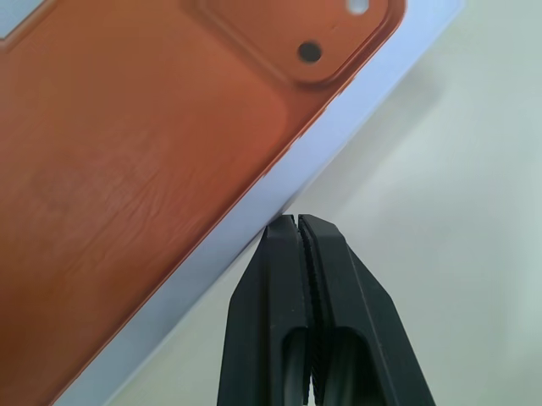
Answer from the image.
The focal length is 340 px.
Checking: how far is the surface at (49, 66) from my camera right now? about 0.088 m
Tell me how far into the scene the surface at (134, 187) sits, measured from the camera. about 0.087 m
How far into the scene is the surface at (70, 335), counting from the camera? about 0.082 m
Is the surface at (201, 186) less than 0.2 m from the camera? yes
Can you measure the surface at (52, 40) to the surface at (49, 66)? about 0.007 m
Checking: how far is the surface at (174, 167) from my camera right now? about 0.088 m
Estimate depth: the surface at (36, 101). about 0.087 m
